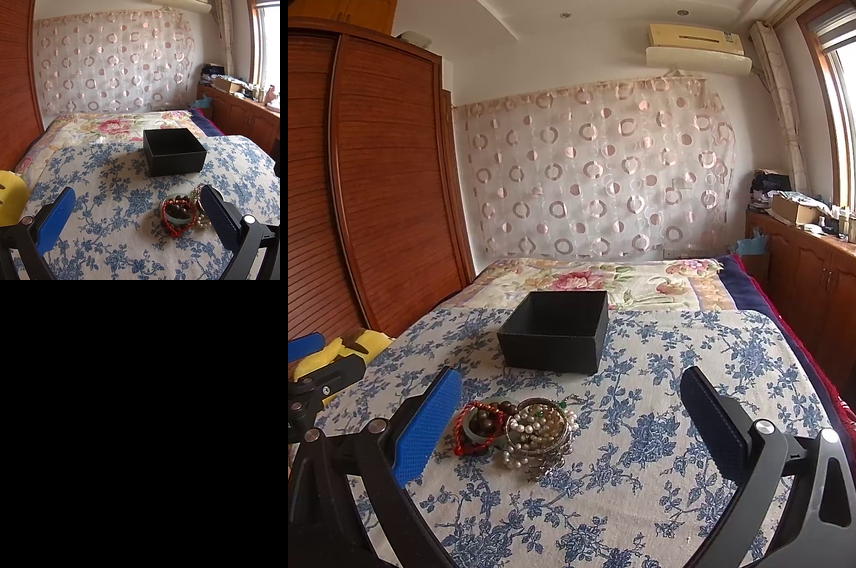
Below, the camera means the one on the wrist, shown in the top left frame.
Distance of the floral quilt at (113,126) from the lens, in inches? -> 51.9 in
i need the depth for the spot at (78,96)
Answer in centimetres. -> 203.8 cm
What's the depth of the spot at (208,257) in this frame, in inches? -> 6.6 in
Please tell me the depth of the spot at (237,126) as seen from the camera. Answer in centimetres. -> 151.2 cm
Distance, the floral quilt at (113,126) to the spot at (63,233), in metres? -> 1.154 m
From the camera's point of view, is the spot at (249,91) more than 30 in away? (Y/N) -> Y
